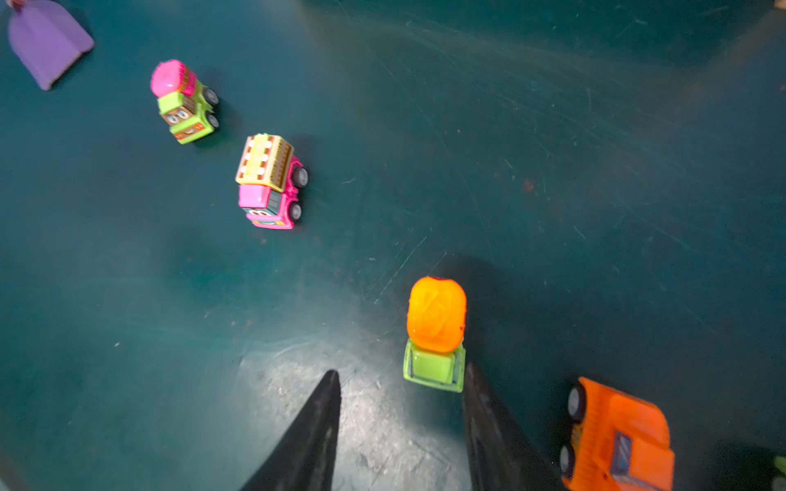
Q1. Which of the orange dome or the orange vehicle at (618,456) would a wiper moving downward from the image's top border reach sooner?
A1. The orange dome.

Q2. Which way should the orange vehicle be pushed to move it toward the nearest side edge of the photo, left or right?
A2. Right.

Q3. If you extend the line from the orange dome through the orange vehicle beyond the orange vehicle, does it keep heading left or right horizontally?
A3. Right.

